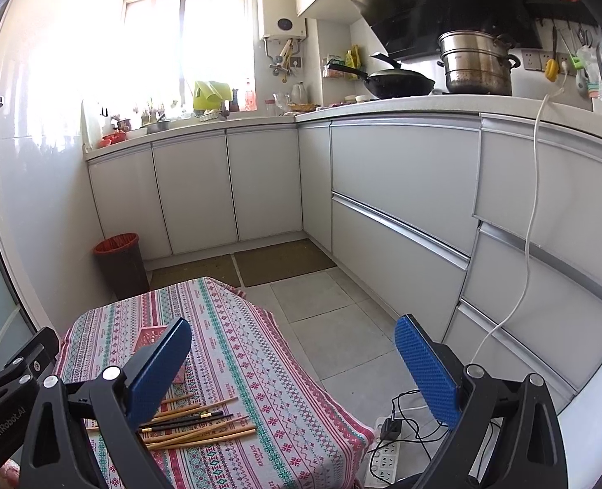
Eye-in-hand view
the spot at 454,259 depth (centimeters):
54.9
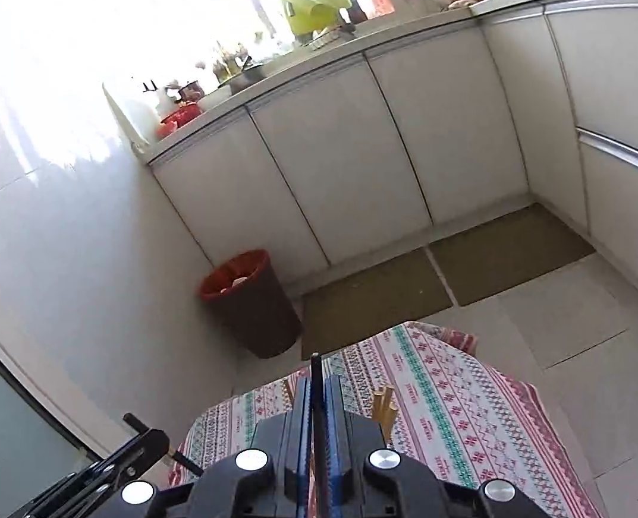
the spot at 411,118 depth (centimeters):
107.7
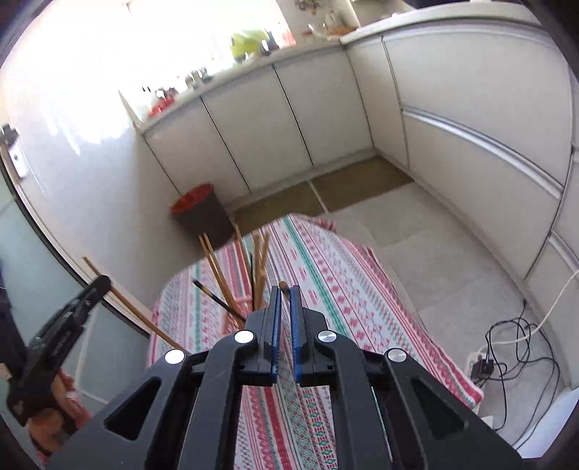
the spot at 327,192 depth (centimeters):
117.8
